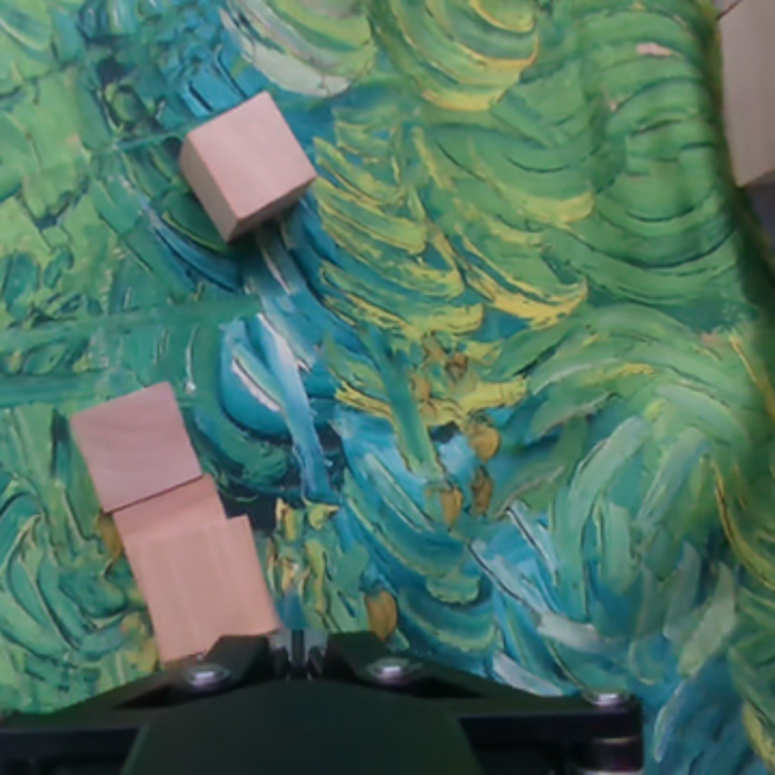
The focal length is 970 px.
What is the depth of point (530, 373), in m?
0.335
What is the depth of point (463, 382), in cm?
33.0
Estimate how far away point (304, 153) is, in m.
0.327
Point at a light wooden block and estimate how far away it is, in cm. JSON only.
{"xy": [196, 569], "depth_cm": 26.7}
